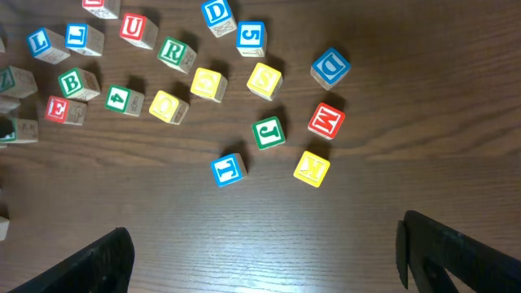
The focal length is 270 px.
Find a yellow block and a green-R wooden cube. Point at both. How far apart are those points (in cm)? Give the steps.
Yellow block: at (313, 166), depth ≈ 28.1 cm
Green-R wooden cube: at (177, 56), depth ≈ 30.7 cm
Difference across the image ≈ 19.8 cm
Depth difference = 30.7 - 28.1 = 2.6 cm
Straight-line distance = √(difference across the image² + depth difference²) = √(19.8² + 2.6²) = 20.0 cm
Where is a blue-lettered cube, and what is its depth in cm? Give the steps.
Position in the image: (84, 37)
Opposite edges: (83, 53), (87, 24)
Size in pixels = √((87 - 83)² + (53 - 24)²) = 29 px
Physical size ≈ 3.6 cm
Depth = focal length × physical size / size in pixels = 270 × 3.6 / 29 = 33.5 cm
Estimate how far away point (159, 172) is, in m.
0.34
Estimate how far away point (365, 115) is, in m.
0.30
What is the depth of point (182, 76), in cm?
33.8
